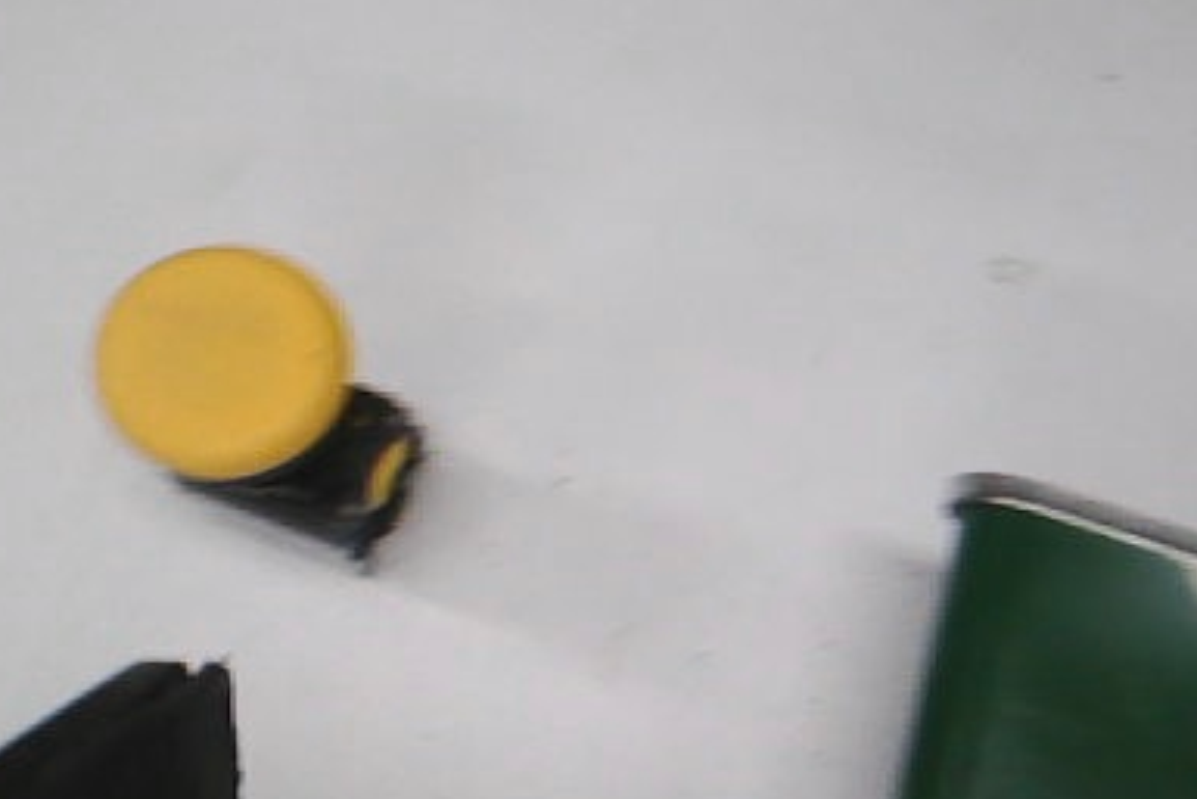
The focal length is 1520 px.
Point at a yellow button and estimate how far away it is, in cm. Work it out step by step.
Position in the image: (225, 346)
Endpoints: (97, 363), (349, 363)
Size in the image = 349 - 97 = 252 px
Actual size ≈ 3.7 cm
Distance from the camera = focal length * actual size / size in the image = 1520 * 3.7 / 252 = 22.3 cm
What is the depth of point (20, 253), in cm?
31.6
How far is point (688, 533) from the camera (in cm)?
30.3
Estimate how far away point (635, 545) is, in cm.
30.1
